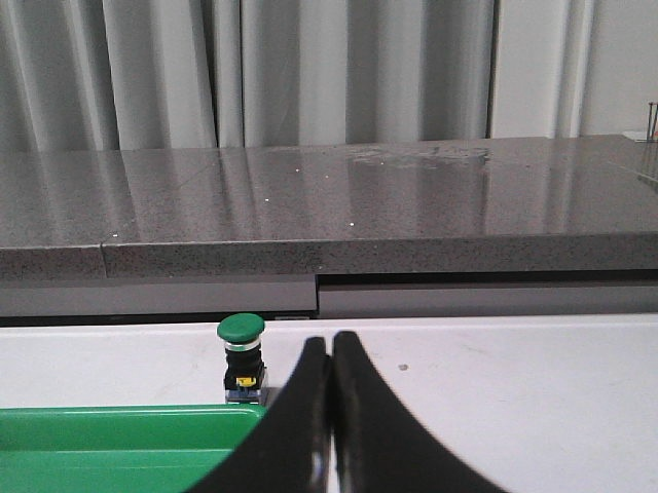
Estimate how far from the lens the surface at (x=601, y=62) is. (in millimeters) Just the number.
1050
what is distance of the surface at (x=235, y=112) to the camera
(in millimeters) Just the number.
1125
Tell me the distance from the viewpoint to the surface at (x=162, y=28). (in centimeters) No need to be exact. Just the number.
107
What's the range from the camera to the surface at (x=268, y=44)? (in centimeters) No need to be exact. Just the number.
108
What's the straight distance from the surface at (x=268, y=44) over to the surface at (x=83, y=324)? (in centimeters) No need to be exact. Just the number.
73
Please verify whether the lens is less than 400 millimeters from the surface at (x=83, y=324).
No.
